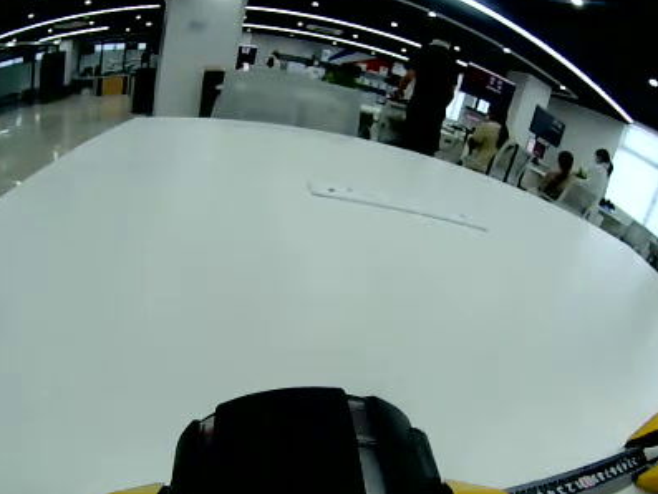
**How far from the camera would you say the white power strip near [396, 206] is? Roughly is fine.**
Looks like 484mm.

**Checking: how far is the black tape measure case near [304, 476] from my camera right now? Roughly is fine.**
It's about 66mm away.

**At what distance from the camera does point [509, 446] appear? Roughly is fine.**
About 168mm.

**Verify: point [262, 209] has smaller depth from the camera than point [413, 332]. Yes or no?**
no

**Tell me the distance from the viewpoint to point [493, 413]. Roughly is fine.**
Close to 190mm.

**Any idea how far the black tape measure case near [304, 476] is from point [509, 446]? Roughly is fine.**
Close to 169mm.

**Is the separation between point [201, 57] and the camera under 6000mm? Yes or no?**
yes

